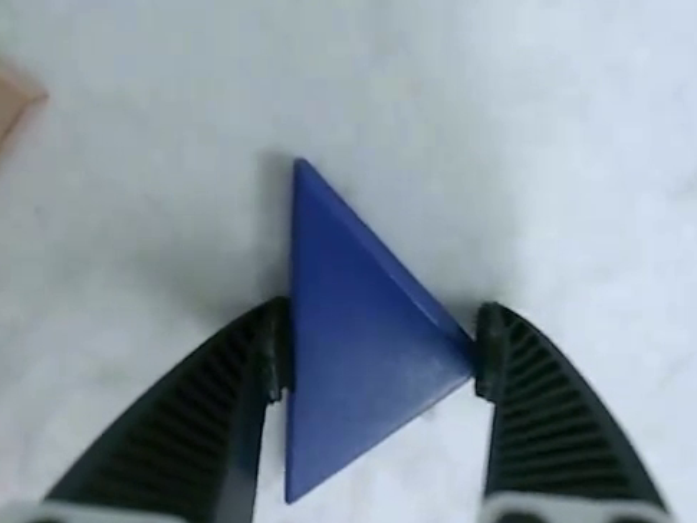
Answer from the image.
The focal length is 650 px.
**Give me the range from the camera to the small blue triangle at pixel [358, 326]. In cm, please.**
11.3 cm

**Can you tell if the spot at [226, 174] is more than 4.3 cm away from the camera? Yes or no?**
Yes

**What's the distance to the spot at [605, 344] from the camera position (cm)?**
12.1 cm

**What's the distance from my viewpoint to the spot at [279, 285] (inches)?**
4.4 in

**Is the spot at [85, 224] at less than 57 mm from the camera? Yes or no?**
No

